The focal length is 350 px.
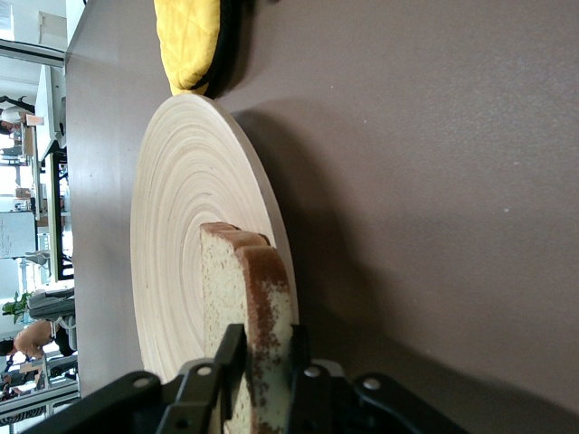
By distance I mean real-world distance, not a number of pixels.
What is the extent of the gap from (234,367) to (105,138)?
0.699m

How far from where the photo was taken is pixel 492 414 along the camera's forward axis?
0.135 meters

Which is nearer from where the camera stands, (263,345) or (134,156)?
(263,345)

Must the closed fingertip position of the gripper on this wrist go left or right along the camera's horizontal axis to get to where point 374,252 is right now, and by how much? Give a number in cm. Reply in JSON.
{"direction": "right", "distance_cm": 5.3}

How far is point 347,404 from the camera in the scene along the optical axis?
0.353 ft

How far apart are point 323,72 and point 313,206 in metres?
0.077

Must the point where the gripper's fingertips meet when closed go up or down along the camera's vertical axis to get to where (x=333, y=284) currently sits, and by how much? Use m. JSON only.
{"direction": "up", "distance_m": 0.022}

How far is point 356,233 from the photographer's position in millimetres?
186

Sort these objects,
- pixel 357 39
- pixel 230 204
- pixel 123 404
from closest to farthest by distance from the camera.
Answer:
1. pixel 123 404
2. pixel 357 39
3. pixel 230 204

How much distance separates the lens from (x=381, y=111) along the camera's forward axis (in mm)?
170

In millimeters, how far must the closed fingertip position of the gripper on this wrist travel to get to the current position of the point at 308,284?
62

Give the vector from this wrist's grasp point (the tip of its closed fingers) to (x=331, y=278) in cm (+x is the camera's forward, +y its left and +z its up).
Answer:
(3.9, -3.4, 2.5)

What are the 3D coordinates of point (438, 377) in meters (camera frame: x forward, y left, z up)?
(0.152, -0.064, -0.070)

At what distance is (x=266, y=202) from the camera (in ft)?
0.560

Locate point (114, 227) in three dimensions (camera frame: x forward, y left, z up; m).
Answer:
(0.664, 0.338, -0.017)

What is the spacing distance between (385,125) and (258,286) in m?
0.097

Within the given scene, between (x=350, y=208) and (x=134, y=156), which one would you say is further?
(x=134, y=156)

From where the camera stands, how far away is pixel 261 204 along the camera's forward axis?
0.587ft

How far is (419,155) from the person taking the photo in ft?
0.508

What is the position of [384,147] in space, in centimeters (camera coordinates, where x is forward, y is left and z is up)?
(16.9, -4.5, 3.4)

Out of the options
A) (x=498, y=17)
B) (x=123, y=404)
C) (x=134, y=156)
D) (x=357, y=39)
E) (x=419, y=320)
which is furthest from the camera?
(x=134, y=156)

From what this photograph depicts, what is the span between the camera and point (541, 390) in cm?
12.2

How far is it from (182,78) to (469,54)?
219mm

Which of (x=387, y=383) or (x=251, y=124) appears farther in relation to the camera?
(x=251, y=124)

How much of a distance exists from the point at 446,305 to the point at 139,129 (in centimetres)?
48.4

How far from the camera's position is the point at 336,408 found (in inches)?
4.16

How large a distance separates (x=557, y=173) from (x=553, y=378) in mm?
70
